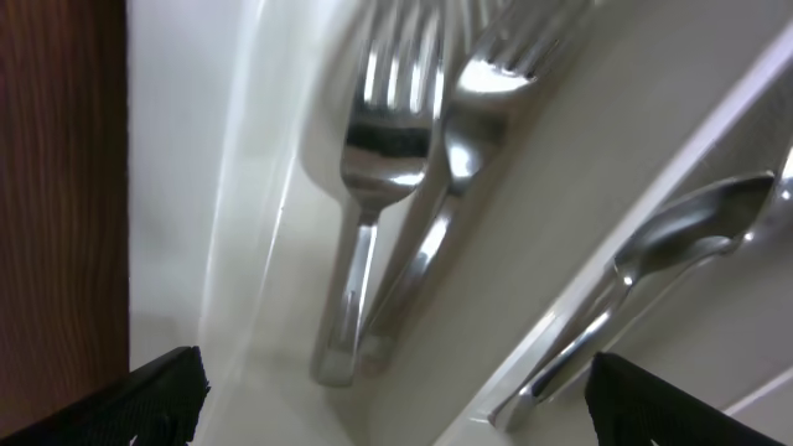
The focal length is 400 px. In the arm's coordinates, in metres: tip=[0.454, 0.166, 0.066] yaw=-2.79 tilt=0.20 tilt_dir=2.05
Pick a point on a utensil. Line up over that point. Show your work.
Utensil: at (527, 42)
Spot straight below the gripper: (389, 210)
Offset right in the image: about 0.041 m
Offset up in the image: about 0.059 m
Image right, in the arm's axes = (cos(yaw), sin(yaw)) = (cos(-2.79), sin(-2.79)) = (-0.939, -0.344)
Image up, in the arm's axes = (-sin(yaw), cos(yaw)) = (0.344, -0.939)
Move = offset right * image right + offset up * image up = 0.041 * (-0.939, -0.344) + 0.059 * (0.344, -0.939) = (-0.018, -0.070) m
New position = tip + move = (0.454, 0.166) + (-0.018, -0.070) = (0.436, 0.096) m
Length of the move = sqrt((-0.018)^2 + (-0.070)^2) = 0.072 m
Lined up already (within 0.02 m)? 0.072 >= 0.02, so no
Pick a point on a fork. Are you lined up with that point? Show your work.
Fork: at (394, 113)
Spot straight below the gripper: (389, 210)
Offset right in the image: about 0.001 m
Offset up in the image: about 0.039 m
Image right, in the arm's axes = (cos(yaw), sin(yaw)) = (cos(-2.79), sin(-2.79)) = (-0.939, -0.344)
Image up, in the arm's axes = (-sin(yaw), cos(yaw)) = (0.344, -0.939)
Move = offset right * image right + offset up * image up = 0.001 * (-0.939, -0.344) + 0.039 * (0.344, -0.939) = (0.012, -0.037) m
New position = tip + move = (0.454, 0.166) + (0.012, -0.037) = (0.466, 0.129) m
Length of the move = sqrt(0.012^2 + (-0.037)^2) = 0.039 m
Lined up (within 0.02 m)? 0.039 >= 0.02, so no
